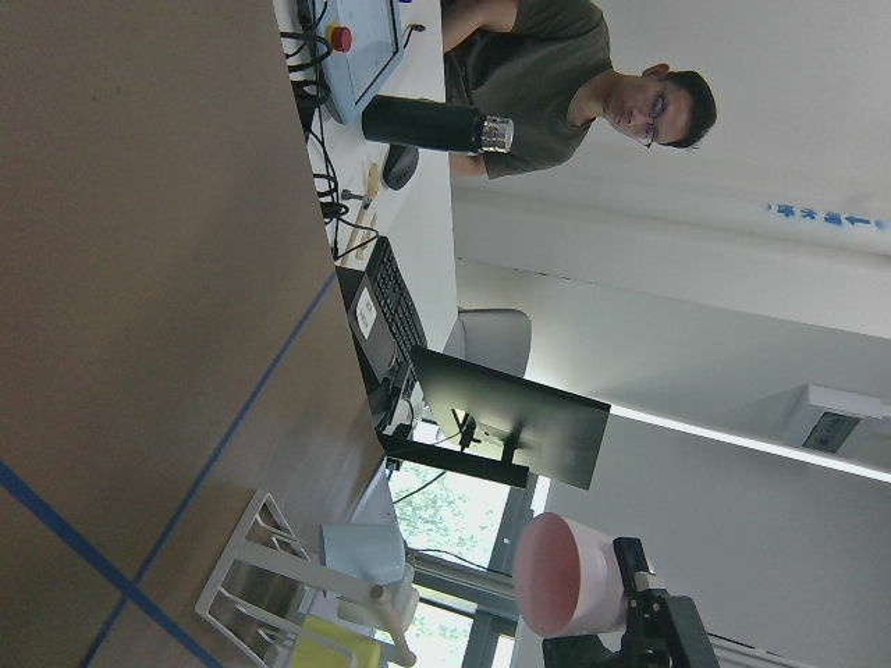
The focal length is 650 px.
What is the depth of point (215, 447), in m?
0.605
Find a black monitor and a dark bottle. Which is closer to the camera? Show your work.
Black monitor: pixel (536, 425), depth ≈ 108.5 cm
Dark bottle: pixel (425, 124), depth ≈ 96.8 cm
Comparison: 96.8 < 108.5
Closer to the camera: dark bottle
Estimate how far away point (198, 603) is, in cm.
62.8
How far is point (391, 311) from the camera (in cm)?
124.3
